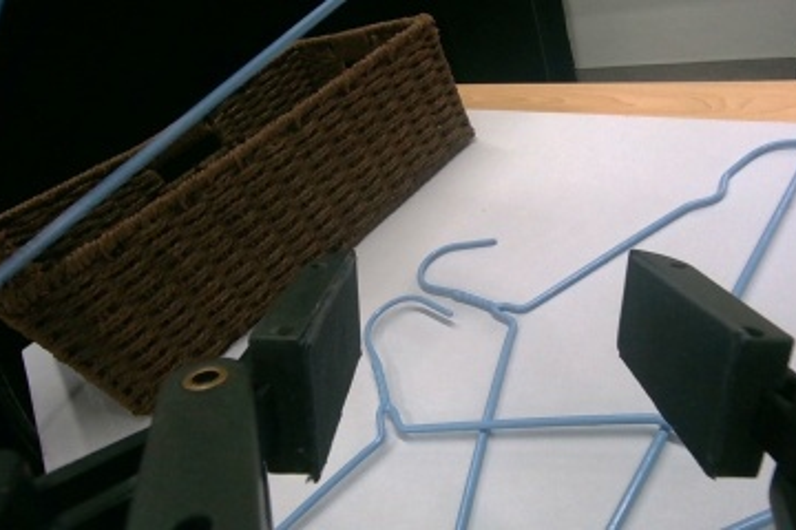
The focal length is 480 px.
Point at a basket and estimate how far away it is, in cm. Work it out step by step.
Location: (233, 208)
Edges: (62, 360), (438, 50)
Span in the image = sqrt((438 - 62)^2 + (360 - 50)^2) = 487 px
Real span: about 36.5 cm
Distance from the camera = focal length * real span / span in the image = 480 * 36.5 / 487 = 36.0 cm
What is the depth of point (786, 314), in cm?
22.9
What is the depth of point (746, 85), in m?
0.417
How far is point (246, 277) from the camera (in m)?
0.361
